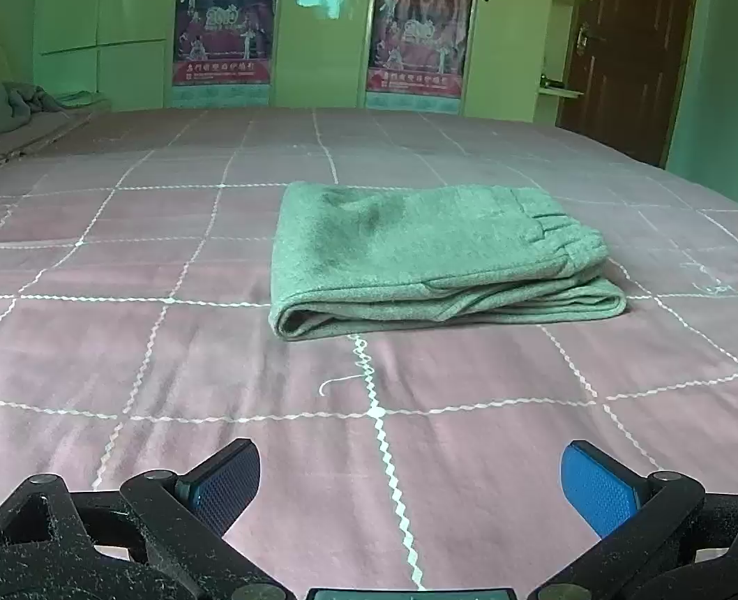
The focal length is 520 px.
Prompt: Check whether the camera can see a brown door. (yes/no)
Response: Yes.

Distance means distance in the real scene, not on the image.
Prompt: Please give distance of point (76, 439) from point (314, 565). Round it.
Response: 0.15 m

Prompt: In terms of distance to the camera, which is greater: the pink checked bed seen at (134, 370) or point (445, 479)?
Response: The pink checked bed seen at (134, 370) is the farther one.

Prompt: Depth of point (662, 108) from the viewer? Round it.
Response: Somewhere near 2.54 m.

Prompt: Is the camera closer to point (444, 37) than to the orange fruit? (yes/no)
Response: I don't see the orange fruit anywhere in the frame.

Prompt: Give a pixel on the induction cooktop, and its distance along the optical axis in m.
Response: I don't see any induction cooktop in this image.

